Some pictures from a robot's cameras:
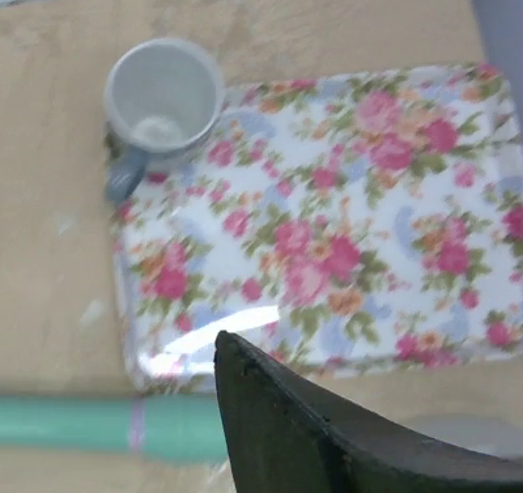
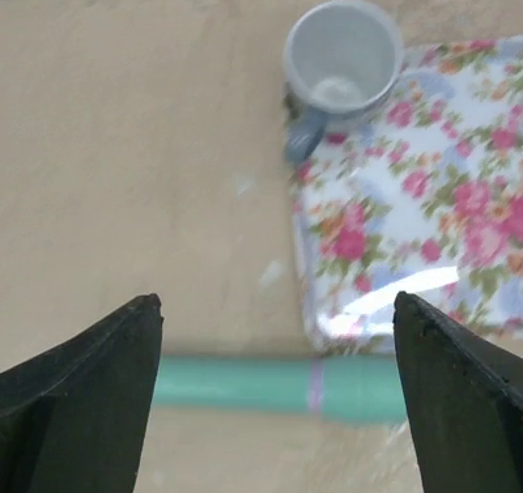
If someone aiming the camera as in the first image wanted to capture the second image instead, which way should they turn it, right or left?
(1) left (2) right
1
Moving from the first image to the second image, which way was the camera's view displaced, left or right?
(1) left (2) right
1
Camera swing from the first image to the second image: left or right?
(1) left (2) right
1
